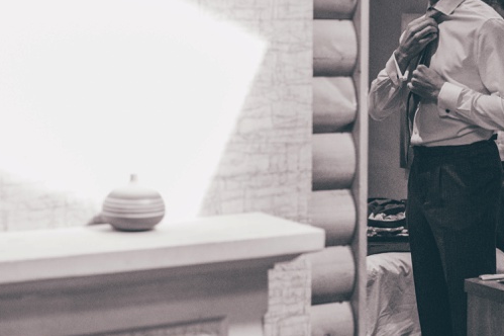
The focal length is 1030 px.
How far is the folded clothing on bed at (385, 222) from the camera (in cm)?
464.5
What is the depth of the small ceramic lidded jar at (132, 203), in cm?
201.6
